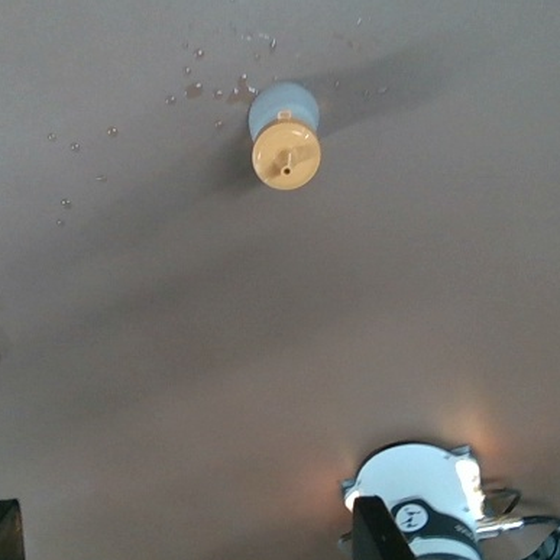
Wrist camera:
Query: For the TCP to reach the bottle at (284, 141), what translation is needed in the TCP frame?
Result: 5.8 cm right, 15.0 cm up and 28.5 cm forward in the gripper frame.
